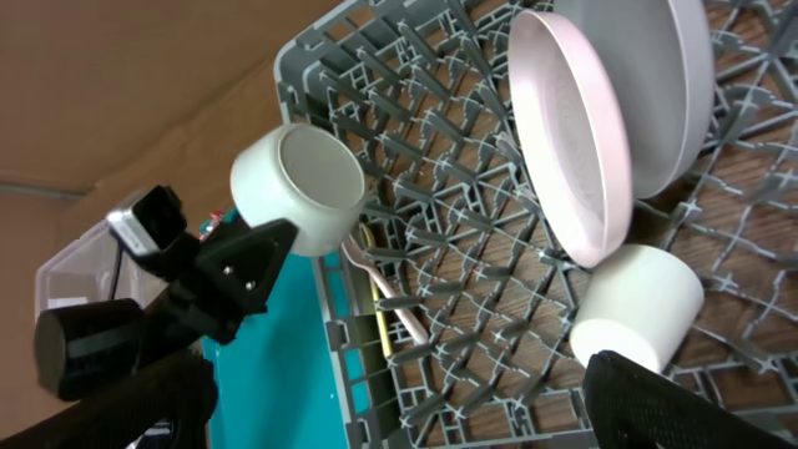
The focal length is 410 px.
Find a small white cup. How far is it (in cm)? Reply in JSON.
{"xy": [297, 180], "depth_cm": 31.6}
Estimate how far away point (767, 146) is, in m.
0.312
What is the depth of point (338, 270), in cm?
43.7
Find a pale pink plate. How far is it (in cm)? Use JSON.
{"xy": [569, 119], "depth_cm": 33.1}
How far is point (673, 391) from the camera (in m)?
0.070
